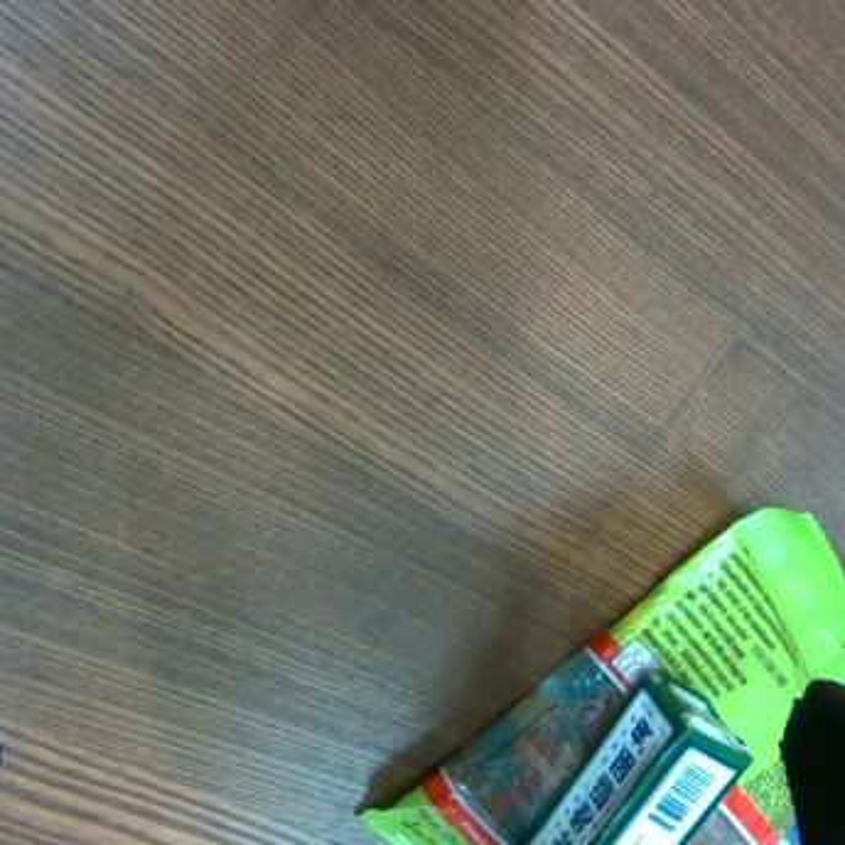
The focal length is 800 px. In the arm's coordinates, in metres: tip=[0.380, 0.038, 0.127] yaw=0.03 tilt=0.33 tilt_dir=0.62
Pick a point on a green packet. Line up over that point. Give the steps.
Green packet: at (750, 612)
Spot straight below the gripper: (256, 431)
Error right in the image ≈ 0.161 m
Error up in the image ≈ -0.069 m
Image right, in the arm's axes = (cos(yaw), sin(yaw)) = (cos(0.03), sin(0.03)) = (1.000, 0.030)
Image up, in the arm's axes = (-sin(yaw), cos(yaw)) = (-0.030, 1.000)
Move = error right · image right + error up · image up = 0.161 · (1.000, 0.030) + (-0.069) · (-0.030, 1.000) = (0.163, -0.064) m
Target = tip + move = (0.380, 0.038) + (0.163, -0.064) = (0.543, -0.026) m
Length of the move = √(0.163² + (-0.064)²) = 0.175 m
Lined up already (within 0.02 m)? 0.175 ≥ 0.02, so no
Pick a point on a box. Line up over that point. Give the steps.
Box: at (639, 774)
Spot straight below the gripper: (256, 431)
Error right in the image ≈ 0.103 m
Error up in the image ≈ -0.100 m
Image right, in the arm's axes = (cos(yaw), sin(yaw)) = (cos(0.03), sin(0.03)) = (1.000, 0.030)
Image up, in the arm's axes = (-sin(yaw), cos(yaw)) = (-0.030, 1.000)
Move = error right · image right + error up · image up = 0.103 · (1.000, 0.030) + (-0.100) · (-0.030, 1.000) = (0.106, -0.097) m
Target = tip + move = (0.380, 0.038) + (0.106, -0.097) = (0.486, -0.059) m
Length of the move = √(0.106² + (-0.097)²) = 0.144 m
Lined up already (within 0.02 m)? 0.144 ≥ 0.02, so no
